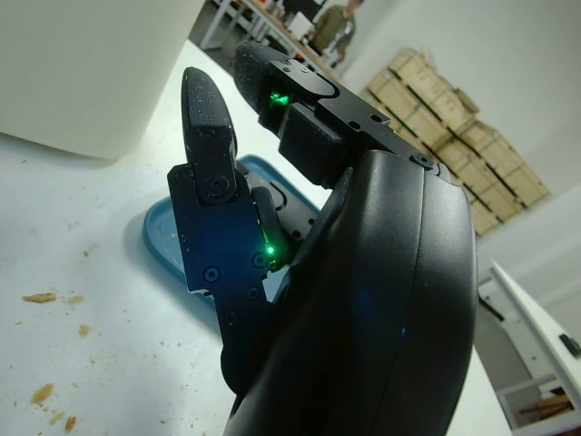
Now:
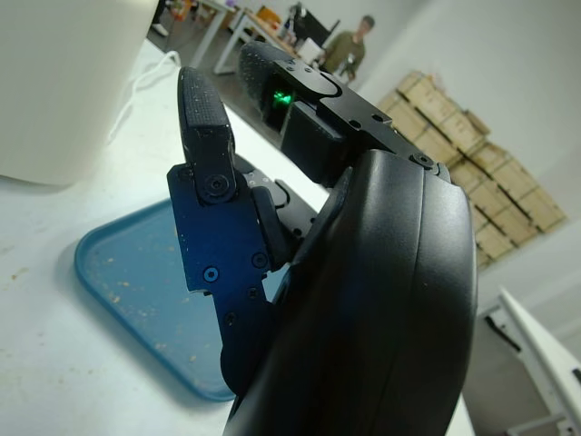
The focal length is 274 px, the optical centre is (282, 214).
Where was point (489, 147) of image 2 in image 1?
[478, 126]
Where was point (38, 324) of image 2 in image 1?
[120, 300]
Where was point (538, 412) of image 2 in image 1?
[522, 376]
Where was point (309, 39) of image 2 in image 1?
[299, 13]
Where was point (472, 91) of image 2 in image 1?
[462, 68]
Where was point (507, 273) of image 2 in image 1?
[492, 248]
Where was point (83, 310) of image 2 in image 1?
[158, 284]
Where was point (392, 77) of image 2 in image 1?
[384, 54]
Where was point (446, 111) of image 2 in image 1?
[437, 89]
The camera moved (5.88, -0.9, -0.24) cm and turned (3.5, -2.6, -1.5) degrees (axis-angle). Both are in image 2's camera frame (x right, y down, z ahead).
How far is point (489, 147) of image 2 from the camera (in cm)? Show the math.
In image 1: (478, 126)
Lens distortion: small
Corrected for the turn = (478, 126) rotated by (-3.5, 2.6, 1.5) degrees = (496, 147)
Parallax in x = 496 - 489 = 7 px, too small to triangulate
Estimated depth ≈ 238.5 cm
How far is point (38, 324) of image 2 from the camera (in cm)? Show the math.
In image 1: (120, 300)
Lens distortion: small
Corrected for the turn = (120, 300) rotated by (-3.5, 2.6, 1.5) degrees = (131, 312)
Parallax in x = 131 - 38 = 93 px
Pixels from centre = 131 - 282 = -151 px
Depth = (focal length * move right - pixels from centre * move ahead) / parallax = (274 * 5.88 - (-151) * (-0.24)) / 93 = (1611.12 - 36.24) / 93 = 1574.88 / 93 = 16.9 cm
